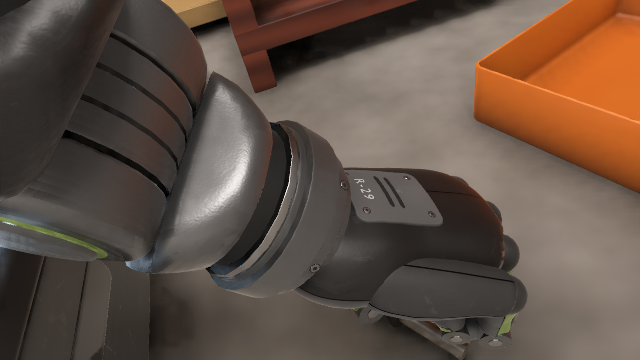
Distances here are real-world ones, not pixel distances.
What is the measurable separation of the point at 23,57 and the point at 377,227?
12.6cm

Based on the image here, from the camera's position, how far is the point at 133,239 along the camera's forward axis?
0.106 metres

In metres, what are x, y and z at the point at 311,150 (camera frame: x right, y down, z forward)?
(-0.003, -0.010, 0.143)

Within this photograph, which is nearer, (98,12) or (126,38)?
(98,12)

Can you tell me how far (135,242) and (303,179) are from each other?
0.053 meters

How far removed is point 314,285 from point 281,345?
162 millimetres

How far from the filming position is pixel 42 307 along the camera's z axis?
18.7cm

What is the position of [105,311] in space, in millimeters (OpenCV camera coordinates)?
(-116, 71, 235)

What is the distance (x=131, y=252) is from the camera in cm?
11.1

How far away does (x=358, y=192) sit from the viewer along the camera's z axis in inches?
6.76

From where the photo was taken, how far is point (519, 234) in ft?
1.047

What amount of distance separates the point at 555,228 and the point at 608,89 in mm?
182

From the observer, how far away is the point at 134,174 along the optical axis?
0.104 meters

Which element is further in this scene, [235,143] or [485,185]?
[485,185]

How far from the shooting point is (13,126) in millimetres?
64

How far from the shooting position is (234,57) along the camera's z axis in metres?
0.633

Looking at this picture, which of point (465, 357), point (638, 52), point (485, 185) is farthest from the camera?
point (638, 52)

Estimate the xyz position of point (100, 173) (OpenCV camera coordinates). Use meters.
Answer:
(-0.049, -0.001, 0.097)

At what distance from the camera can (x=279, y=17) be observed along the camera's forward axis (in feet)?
1.636

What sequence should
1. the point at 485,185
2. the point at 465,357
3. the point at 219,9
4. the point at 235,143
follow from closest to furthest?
the point at 235,143
the point at 465,357
the point at 485,185
the point at 219,9

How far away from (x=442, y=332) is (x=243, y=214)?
0.413ft

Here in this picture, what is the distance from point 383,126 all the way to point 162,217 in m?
0.344
